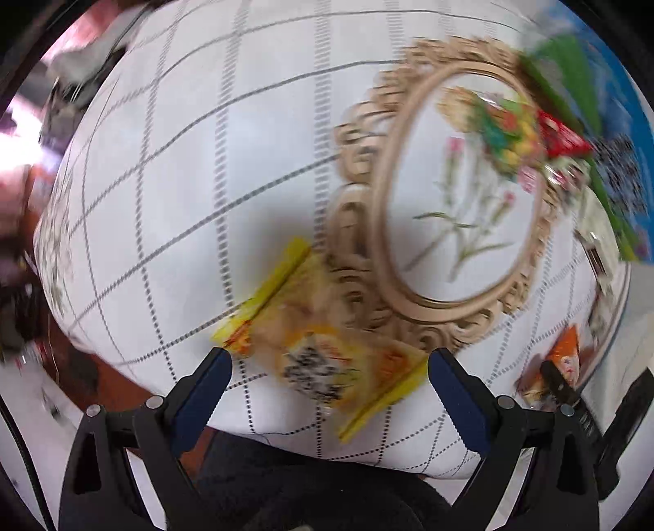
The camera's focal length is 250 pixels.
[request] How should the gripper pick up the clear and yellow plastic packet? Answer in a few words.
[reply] Gently, without crushing or tearing it
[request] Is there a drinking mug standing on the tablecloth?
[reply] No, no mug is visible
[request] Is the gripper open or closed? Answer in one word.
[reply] Open
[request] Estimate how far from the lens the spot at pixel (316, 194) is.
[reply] about 135 mm
